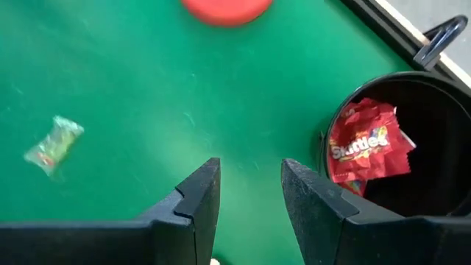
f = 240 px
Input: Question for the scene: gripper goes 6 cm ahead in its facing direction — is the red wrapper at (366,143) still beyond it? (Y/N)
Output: Y
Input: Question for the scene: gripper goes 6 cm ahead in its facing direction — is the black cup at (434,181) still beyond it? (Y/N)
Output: Y
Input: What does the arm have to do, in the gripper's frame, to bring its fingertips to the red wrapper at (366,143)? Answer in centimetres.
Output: 12.7 to the right, then 4.4 down, then 13.3 forward
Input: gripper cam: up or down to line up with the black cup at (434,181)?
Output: down
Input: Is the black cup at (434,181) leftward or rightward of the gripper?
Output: right
